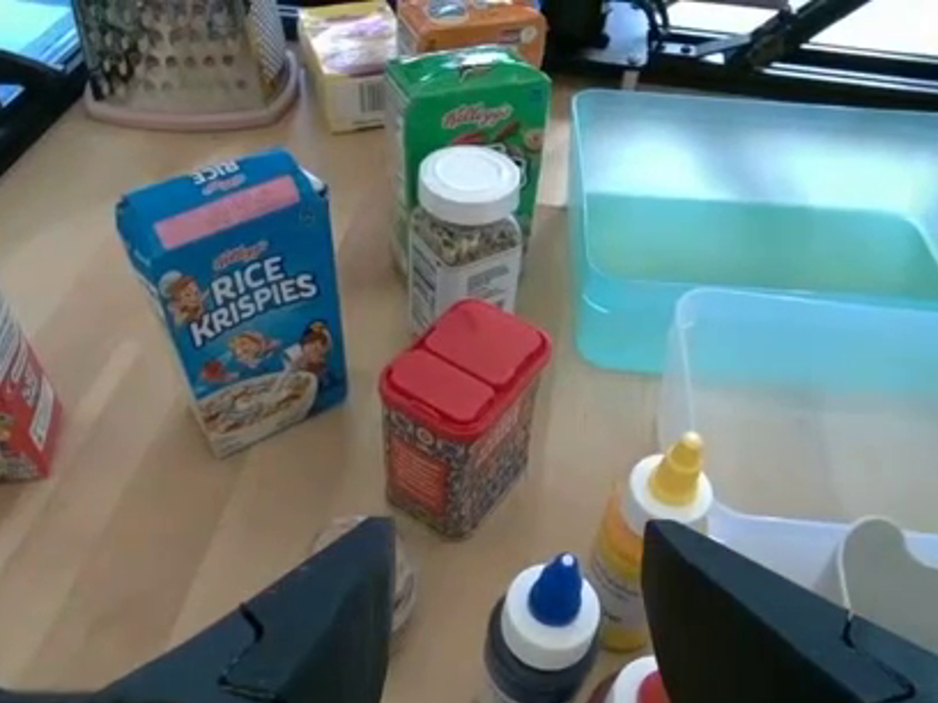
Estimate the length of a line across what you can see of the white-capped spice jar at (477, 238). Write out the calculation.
Actual size ~ 5.3 cm
Edge pixels: (410, 238), (523, 238)
Size in the image = 523 - 410 = 113 px
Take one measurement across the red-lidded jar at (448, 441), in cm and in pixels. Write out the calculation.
Actual size ~ 9.8 cm
Edge pixels: (430, 524), (479, 302)
Size in the image = sqrt((479 - 430)**2 + (524 - 302)**2) = 227 px
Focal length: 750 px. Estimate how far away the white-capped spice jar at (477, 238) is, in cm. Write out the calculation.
Distance = focal length * actual size / size in the image = 750 * 5.3 / 113 = 35.2 cm
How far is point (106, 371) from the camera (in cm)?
39.2
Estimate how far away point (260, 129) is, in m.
0.547
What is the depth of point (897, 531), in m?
0.255
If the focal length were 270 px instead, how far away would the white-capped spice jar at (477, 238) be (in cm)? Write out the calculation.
Distance = focal length * actual size / size in the image = 270 * 5.3 / 113 = 12.7 cm
